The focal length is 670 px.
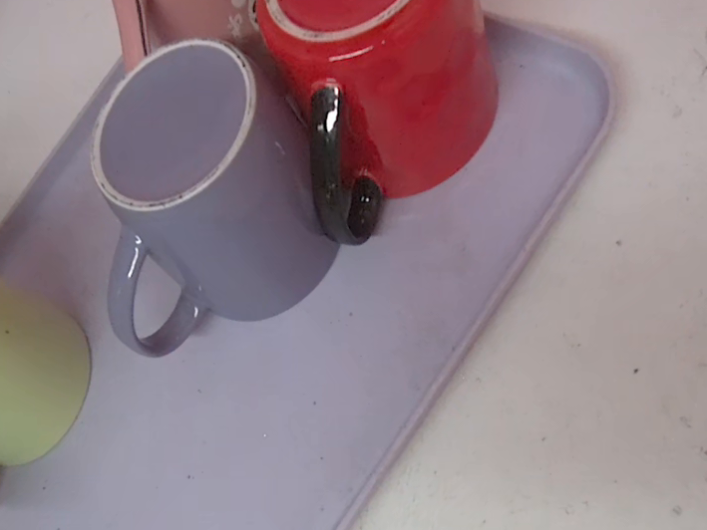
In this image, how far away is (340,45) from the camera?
0.835 ft

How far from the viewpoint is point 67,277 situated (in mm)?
368

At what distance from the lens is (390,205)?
1.055ft

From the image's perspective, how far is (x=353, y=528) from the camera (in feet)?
0.868

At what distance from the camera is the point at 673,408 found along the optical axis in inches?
9.84

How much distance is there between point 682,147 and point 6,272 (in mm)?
353

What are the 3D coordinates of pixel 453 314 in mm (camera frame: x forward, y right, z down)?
(290, 41, 21)

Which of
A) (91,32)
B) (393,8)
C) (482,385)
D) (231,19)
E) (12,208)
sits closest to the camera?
(393,8)

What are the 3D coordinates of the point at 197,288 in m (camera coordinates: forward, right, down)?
(0.295, -0.070, 0.011)

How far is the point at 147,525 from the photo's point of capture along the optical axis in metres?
0.290

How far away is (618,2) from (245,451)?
0.257m

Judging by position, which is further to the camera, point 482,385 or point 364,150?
point 364,150

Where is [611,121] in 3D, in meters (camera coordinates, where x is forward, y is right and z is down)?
(0.299, 0.107, -0.054)

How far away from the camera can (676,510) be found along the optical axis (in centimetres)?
23.5

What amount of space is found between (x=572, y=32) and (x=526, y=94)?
37 mm

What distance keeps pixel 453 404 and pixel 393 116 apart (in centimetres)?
11.2

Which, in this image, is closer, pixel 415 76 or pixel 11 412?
pixel 415 76

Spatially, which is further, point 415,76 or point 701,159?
point 701,159

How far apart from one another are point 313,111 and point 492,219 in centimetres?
9.2

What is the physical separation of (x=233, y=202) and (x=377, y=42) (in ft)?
0.243

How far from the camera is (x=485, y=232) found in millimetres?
301

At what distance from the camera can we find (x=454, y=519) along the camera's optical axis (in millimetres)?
255

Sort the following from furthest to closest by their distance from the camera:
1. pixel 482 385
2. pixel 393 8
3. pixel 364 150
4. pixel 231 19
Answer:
pixel 231 19
pixel 364 150
pixel 482 385
pixel 393 8
